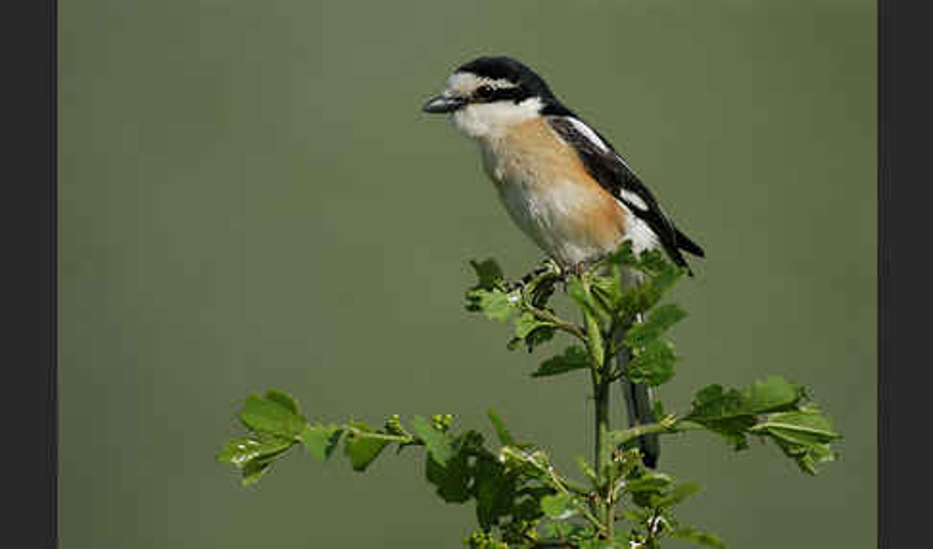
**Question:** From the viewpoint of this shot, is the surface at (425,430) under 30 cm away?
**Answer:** no

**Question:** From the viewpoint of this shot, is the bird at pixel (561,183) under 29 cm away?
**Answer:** no

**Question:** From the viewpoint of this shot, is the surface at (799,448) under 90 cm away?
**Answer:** yes

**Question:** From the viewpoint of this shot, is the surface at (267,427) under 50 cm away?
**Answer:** yes

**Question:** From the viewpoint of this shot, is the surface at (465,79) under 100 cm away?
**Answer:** yes

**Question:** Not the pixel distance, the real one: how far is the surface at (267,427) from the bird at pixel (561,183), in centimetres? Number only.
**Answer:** 20.4

